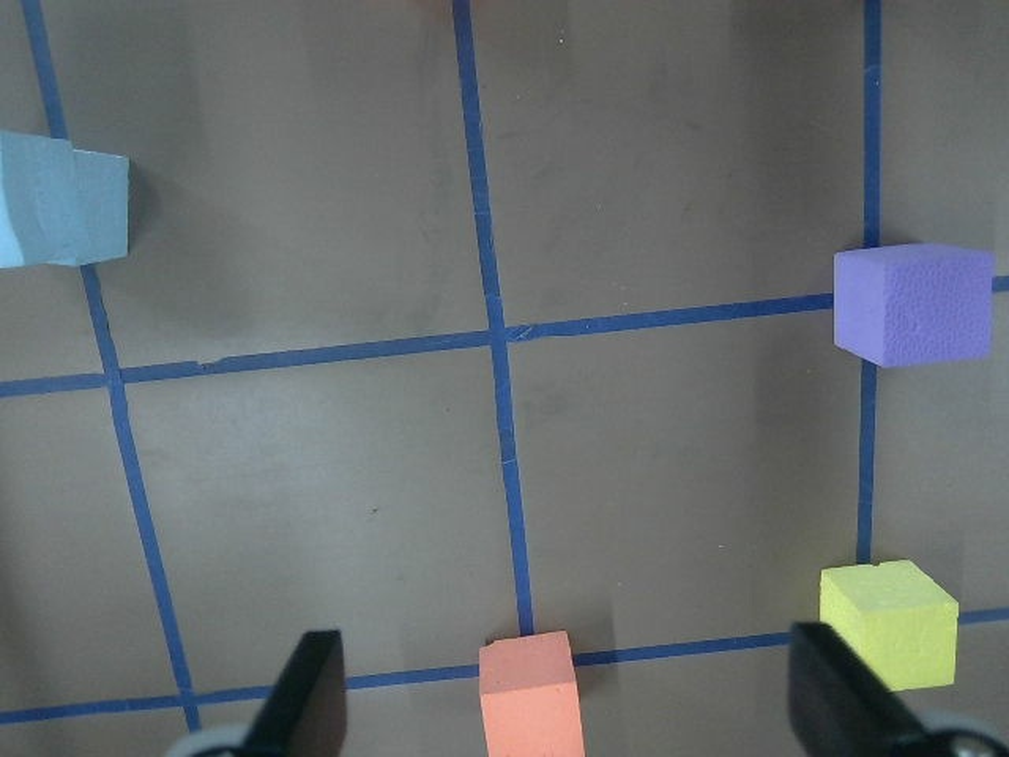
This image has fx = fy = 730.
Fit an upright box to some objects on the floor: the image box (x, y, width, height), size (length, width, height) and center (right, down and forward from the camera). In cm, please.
1. purple foam cube: [834, 244, 161, 123]; [6.6, 6.3, 6.3]; [23.7, -4.7, 42.9] cm

